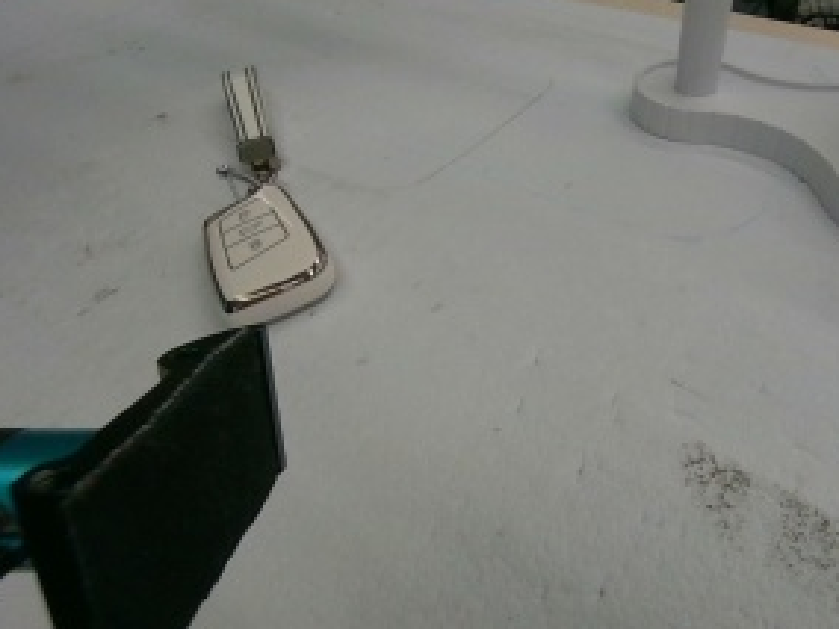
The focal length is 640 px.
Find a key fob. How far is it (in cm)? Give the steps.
Location: (273, 267)
Endpoints: (218, 279), (316, 230)
Size in the image = √((316 − 218)² + (279 − 230)²) = 110 px
Physical size ≈ 3.7 cm
Distance from the camera = focal length × physical size ÷ size in the image = 640 × 3.7 ÷ 110 = 21.5 cm
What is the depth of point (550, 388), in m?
0.199
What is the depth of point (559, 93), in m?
0.337
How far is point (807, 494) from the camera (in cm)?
16.9
